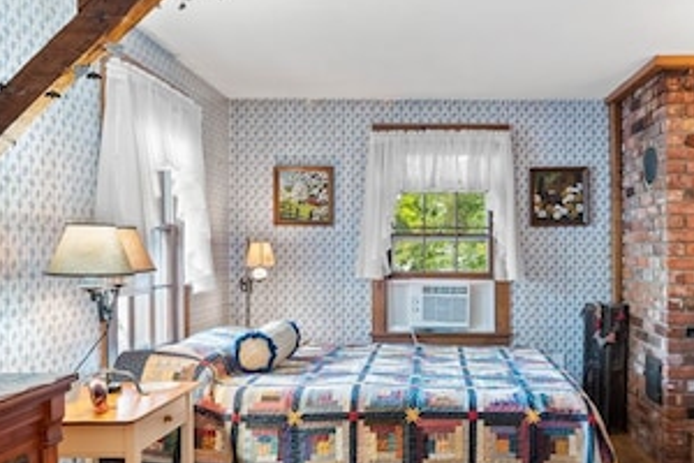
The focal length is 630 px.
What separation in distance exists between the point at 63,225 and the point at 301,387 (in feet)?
3.88

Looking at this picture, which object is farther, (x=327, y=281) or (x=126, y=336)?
(x=327, y=281)

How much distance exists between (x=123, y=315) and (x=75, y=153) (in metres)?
0.84

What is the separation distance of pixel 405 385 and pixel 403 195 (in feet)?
7.69

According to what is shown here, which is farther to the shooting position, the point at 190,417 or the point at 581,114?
the point at 581,114

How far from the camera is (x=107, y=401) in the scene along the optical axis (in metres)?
2.31

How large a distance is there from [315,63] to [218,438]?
230 centimetres

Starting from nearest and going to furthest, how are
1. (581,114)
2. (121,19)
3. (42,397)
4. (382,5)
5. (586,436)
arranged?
(42,397), (121,19), (586,436), (382,5), (581,114)

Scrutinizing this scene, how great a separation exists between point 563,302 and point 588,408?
87.3 inches

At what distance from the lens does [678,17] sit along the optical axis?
9.49ft

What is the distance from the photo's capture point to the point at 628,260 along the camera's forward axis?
14.2ft

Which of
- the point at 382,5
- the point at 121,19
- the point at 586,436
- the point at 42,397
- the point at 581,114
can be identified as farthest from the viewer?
the point at 581,114

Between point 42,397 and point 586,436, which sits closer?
point 42,397

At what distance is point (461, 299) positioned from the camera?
477cm

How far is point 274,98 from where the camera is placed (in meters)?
5.04

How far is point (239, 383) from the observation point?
2.94 m

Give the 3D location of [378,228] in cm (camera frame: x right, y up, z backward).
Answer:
(27, 2, -482)

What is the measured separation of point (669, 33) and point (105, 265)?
9.41 ft

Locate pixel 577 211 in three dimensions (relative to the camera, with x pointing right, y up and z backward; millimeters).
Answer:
(1798, 149, -4670)

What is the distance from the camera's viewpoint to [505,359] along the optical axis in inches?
136

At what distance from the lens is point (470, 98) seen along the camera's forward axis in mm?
4772

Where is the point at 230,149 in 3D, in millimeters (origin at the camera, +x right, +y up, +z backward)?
(-853, 623, -5097)

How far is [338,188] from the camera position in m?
4.99
